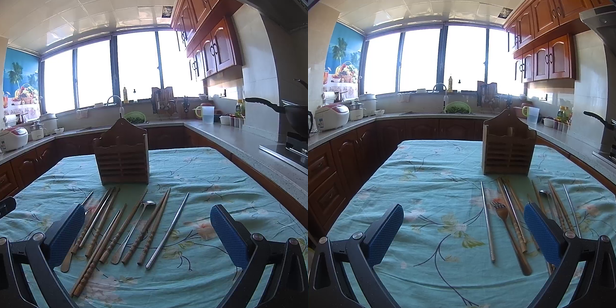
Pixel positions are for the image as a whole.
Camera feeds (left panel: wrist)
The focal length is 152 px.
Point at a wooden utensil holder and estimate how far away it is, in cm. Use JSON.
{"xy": [122, 155], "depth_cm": 38.0}
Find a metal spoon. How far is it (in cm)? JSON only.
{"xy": [118, 252], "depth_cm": 19.4}
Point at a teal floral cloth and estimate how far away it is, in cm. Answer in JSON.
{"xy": [205, 178], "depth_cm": 38.9}
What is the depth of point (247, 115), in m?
0.755
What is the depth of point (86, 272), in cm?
15.2
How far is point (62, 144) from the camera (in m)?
1.426
